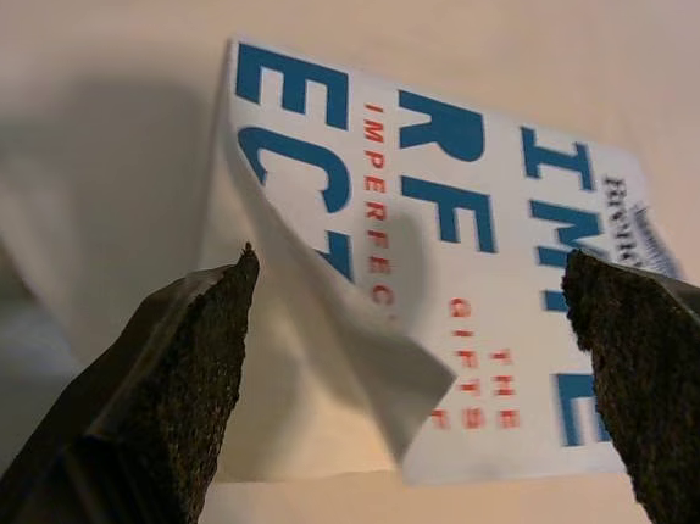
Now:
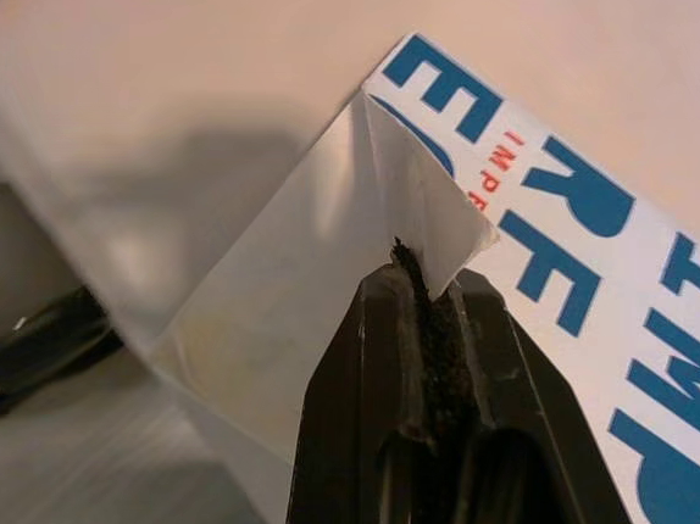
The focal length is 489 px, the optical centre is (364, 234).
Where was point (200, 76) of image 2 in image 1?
out of view
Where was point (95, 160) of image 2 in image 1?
out of view
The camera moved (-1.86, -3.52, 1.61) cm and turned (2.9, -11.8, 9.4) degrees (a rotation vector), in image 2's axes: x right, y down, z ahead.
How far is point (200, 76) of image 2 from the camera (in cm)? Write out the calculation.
Same point in image 1: out of view, so can't triangulate
Estimated depth ≈ 15.4 cm
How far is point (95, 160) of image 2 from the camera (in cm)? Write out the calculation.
Same point in image 1: out of view, so can't triangulate
Estimated depth ≈ 14.9 cm
